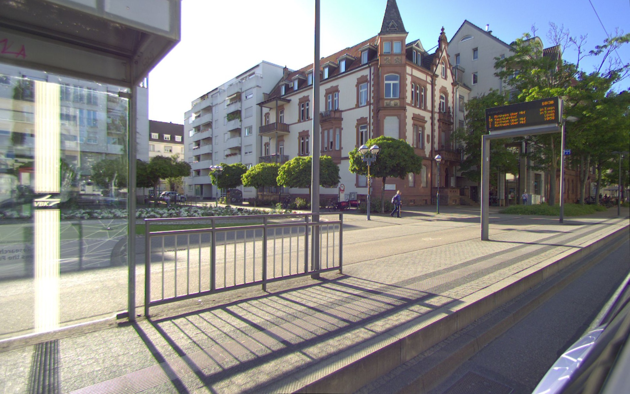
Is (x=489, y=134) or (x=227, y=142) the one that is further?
(x=227, y=142)

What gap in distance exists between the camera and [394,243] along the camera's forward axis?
27.6 feet

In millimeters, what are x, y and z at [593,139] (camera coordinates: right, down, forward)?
(22589, -4139, 25993)

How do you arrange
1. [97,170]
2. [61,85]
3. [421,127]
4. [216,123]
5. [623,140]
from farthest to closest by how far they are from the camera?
[216,123], [97,170], [421,127], [623,140], [61,85]

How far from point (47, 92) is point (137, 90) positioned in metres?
0.71

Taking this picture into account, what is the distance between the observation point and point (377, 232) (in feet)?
37.9

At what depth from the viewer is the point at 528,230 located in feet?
35.0

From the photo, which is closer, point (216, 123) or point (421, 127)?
point (421, 127)

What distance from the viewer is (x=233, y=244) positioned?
9.38 meters

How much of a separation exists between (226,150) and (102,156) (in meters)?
18.0

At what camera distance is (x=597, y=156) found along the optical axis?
31237mm

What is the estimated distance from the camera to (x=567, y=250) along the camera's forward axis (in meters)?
6.61

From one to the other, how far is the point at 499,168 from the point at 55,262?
115ft

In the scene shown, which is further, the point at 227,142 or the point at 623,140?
the point at 227,142

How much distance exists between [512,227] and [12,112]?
2020 inches

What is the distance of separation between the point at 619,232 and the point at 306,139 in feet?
104

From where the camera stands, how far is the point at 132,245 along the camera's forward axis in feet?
29.5

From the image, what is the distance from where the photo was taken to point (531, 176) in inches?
1450

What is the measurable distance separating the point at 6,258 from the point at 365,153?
1428cm

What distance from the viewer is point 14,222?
41.3 ft

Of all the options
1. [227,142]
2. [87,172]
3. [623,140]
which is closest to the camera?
[623,140]

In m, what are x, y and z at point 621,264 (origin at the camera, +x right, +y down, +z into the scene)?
(6.55, 1.45, 6.87)

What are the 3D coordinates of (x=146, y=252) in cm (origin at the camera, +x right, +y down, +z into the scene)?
(-424, 146, 838)
